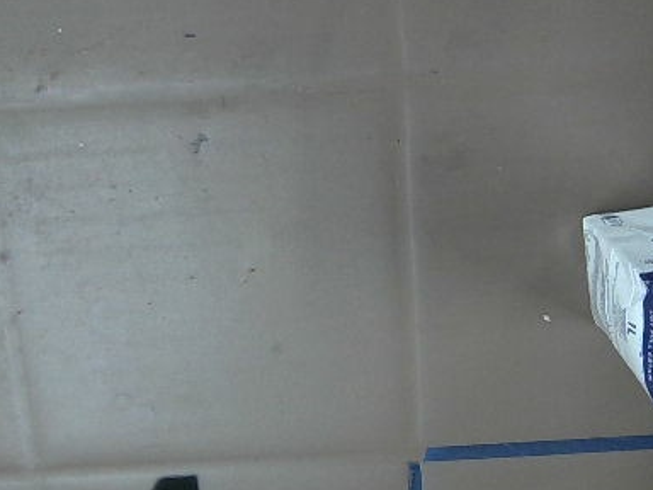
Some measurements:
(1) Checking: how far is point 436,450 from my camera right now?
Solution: 50.3 cm
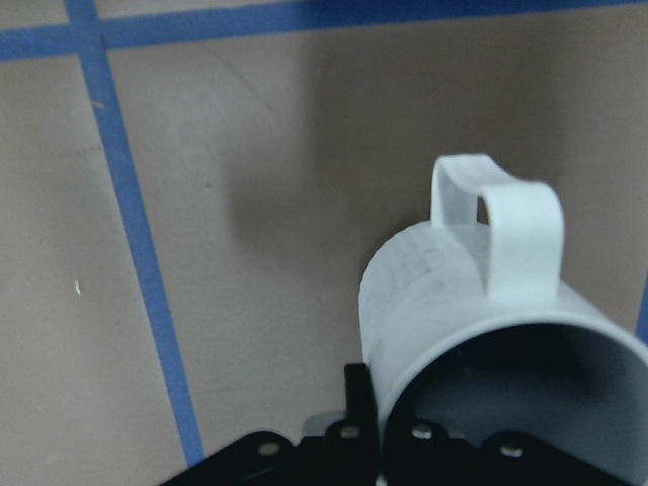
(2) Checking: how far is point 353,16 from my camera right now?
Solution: 17.2 cm
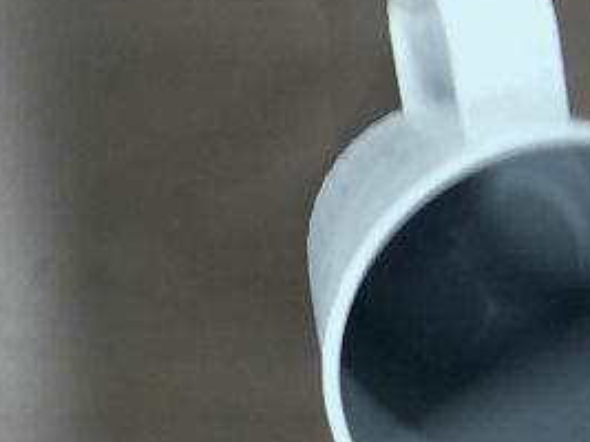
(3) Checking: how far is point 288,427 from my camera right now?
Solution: 29.7 cm
